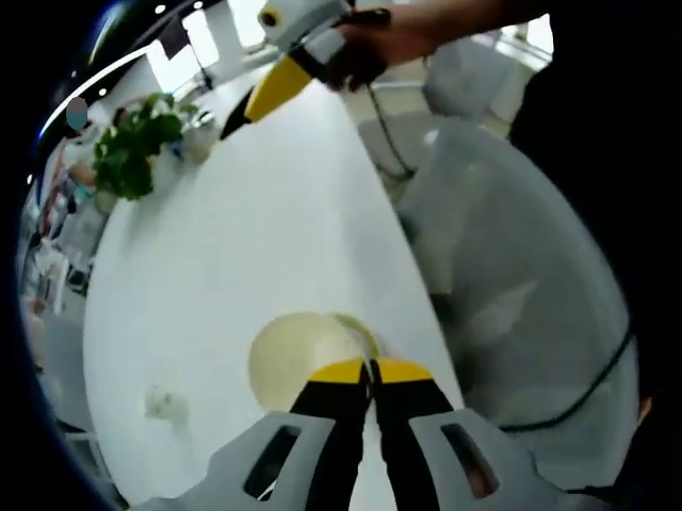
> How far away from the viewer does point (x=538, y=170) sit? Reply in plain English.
That's 14.6 cm.
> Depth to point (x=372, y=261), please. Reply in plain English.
It's roughly 28.5 cm from the lens.
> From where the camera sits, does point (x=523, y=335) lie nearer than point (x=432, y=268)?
Yes.
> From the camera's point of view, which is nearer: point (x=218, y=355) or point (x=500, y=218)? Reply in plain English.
The nearer one is point (x=500, y=218).
